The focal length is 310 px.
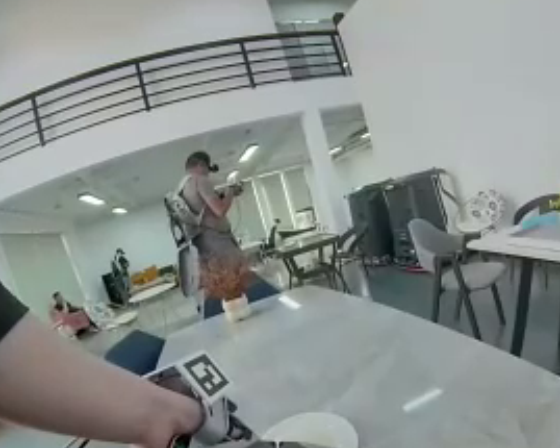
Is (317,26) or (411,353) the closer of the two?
(411,353)

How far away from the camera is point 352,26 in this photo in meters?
4.397

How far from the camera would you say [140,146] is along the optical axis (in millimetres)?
3957

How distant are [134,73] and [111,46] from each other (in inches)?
21.47

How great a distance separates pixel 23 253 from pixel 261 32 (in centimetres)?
543.8

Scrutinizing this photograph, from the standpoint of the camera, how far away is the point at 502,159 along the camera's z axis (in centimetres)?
268.0

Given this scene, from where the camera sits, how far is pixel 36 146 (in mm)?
3583

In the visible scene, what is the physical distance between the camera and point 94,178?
4444 mm

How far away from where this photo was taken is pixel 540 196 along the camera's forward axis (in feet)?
7.770

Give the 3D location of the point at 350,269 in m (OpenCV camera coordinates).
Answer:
(0.961, 0.602, 4.178)

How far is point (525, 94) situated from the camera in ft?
7.685

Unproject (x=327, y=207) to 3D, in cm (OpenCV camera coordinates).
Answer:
(69.6, -25.2, 462.5)

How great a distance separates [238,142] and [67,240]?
440.0cm

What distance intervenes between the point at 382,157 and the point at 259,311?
389.6 cm

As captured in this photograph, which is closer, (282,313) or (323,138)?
(282,313)

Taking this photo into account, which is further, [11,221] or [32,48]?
[11,221]

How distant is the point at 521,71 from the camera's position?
2.321m
